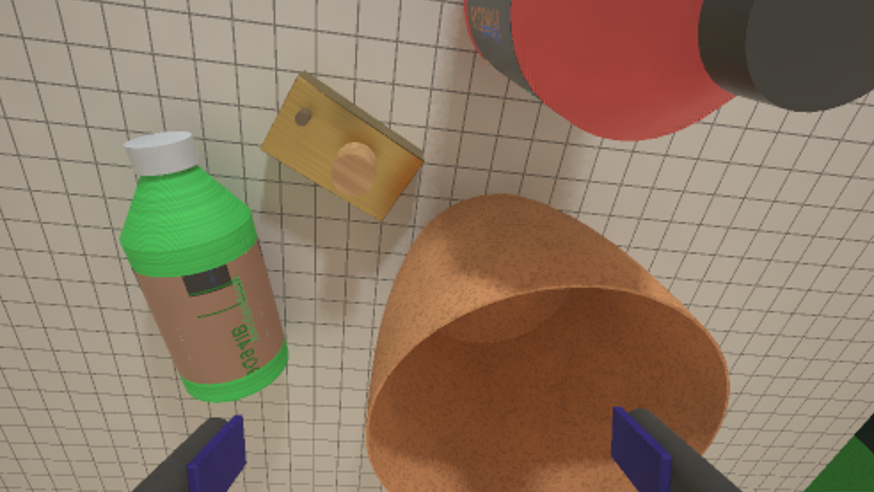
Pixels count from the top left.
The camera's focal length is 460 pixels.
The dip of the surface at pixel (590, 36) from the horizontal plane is 60°.
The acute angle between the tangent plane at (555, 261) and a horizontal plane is 88°.
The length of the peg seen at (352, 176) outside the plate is 2.2cm.
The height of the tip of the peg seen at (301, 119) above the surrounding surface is 1.0cm.
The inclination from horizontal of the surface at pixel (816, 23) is 0°.
